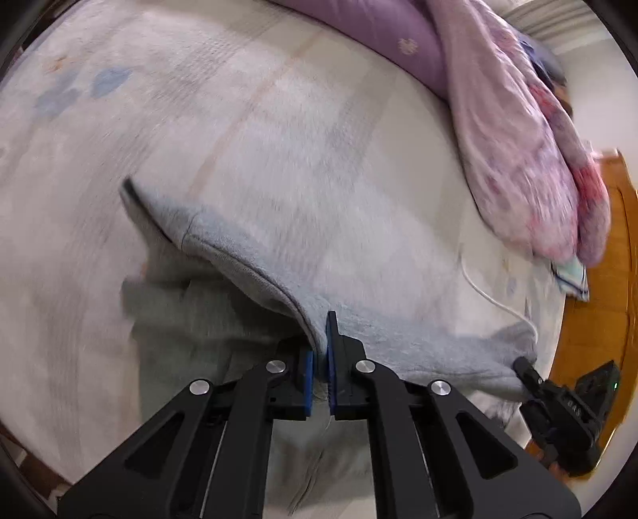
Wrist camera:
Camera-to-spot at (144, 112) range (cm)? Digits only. 18.2
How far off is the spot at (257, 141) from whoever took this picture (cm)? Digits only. 23.6
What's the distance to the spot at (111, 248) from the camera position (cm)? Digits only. 17.2
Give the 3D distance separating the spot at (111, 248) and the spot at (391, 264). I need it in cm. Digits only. 31.9
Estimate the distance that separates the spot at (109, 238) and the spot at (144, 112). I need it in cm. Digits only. 14.2
